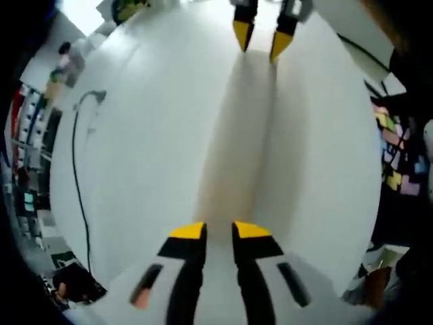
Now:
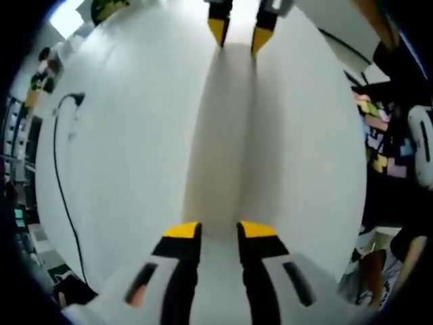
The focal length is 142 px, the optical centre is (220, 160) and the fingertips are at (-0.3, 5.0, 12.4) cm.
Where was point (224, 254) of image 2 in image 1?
[225, 256]
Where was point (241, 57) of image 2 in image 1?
[261, 63]
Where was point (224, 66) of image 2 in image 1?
[246, 71]
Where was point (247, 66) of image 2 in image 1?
[267, 73]
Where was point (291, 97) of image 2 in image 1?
[310, 105]
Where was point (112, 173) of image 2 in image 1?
[128, 170]
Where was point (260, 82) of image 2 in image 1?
[279, 89]
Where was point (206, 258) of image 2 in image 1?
[211, 260]
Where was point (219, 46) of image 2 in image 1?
[242, 51]
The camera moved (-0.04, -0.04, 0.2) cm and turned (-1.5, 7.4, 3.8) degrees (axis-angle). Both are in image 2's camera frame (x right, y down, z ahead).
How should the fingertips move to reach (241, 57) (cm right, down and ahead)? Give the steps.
In image 1: (261, 63)
Lens distortion: too large to triangulate
Estimated depth ≈ 13.5 cm
Right of the camera ≈ 2.5 cm
Down from the camera ≈ -12.3 cm
From the fingertips = (right, down, depth) − fingertips = (2.5, -12.3, 13.5) − (-0.3, 5.0, 12.4) = (2.8, -17.3, 1.1) cm
Between the fingers? no
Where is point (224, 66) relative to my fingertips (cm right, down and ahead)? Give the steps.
In image 1: (246, 71)
Lens distortion: too large to triangulate
Estimated depth ≈ 13.3 cm
Right of the camera ≈ 0.4 cm
Down from the camera ≈ -10.4 cm
From the fingertips = (right, down, depth) − fingertips = (0.4, -10.4, 13.3) − (-0.3, 5.0, 12.4) = (0.7, -15.4, 0.9) cm
Between the fingers? no
